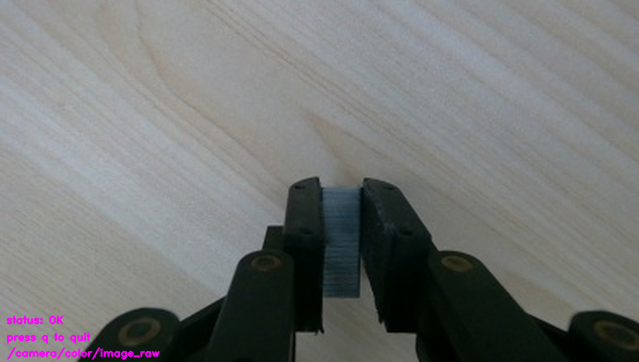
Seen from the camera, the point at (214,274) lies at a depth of one hundred twenty-six millimetres.
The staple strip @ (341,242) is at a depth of ninety-seven millimetres.
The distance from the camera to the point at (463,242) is one hundred twenty-six millimetres.
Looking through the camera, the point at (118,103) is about one hundred eighteen millimetres away.
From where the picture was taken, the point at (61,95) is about one hundred seventeen millimetres away.
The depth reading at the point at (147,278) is one hundred twenty-five millimetres.
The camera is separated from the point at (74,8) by one hundred fourteen millimetres.
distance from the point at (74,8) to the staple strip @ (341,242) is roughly one hundred fifteen millimetres
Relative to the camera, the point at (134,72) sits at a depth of one hundred seventeen millimetres.
